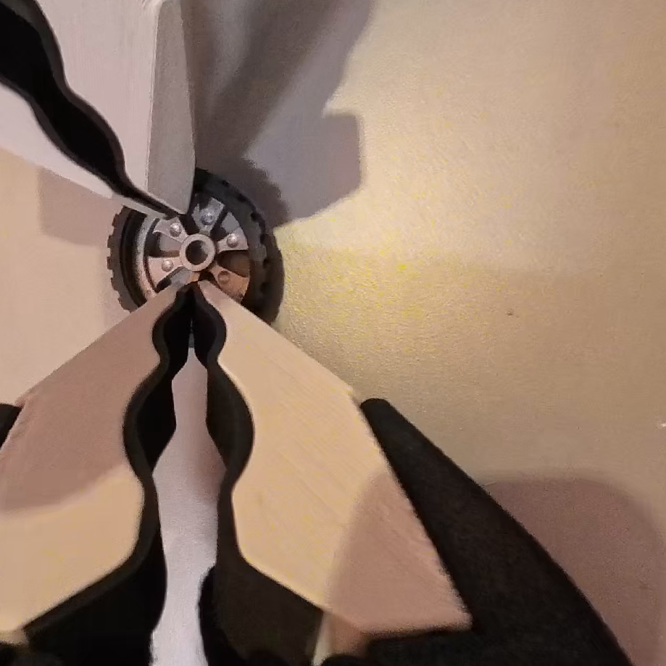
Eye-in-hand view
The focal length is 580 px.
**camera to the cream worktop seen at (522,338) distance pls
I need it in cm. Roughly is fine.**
14 centimeters

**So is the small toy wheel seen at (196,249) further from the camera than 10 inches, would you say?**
no

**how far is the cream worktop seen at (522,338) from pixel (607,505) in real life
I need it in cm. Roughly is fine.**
4 centimeters

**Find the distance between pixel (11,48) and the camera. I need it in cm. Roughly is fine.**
10 centimeters

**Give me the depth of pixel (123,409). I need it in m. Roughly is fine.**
0.09 meters

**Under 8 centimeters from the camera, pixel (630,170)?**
no

